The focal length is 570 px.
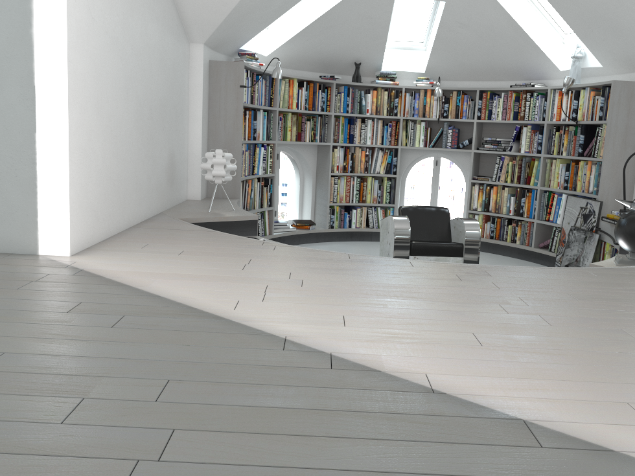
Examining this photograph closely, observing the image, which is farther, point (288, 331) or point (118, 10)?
point (118, 10)

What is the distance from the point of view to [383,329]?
6.96ft

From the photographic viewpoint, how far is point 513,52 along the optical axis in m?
6.69

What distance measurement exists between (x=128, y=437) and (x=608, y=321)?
1.92 metres

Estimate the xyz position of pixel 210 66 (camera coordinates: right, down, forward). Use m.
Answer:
(-1.06, -1.70, 5.62)

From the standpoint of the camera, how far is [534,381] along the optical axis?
1.72 m

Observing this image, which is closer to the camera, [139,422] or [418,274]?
[139,422]

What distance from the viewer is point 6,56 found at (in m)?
2.83

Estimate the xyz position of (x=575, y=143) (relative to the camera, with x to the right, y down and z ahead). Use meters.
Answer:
(2.83, -1.04, 6.27)

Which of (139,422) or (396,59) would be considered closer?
(139,422)

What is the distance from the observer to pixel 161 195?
183 inches

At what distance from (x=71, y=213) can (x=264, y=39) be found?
4188 millimetres

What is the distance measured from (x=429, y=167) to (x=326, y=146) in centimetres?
2545

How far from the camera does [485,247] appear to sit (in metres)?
7.30

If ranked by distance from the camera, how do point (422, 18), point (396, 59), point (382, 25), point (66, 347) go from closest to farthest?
point (66, 347) < point (382, 25) < point (396, 59) < point (422, 18)

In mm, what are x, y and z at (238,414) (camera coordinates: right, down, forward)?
(-197, 437, 1443)

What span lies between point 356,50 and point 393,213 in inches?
84.8

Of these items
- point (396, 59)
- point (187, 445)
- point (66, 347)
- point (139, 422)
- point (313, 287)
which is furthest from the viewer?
point (396, 59)

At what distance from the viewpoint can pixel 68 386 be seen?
1.54 metres

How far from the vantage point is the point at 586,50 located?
6.26m

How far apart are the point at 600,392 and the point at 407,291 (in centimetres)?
107

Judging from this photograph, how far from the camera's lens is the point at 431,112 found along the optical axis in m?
7.39

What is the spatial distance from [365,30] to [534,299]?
16.3 ft
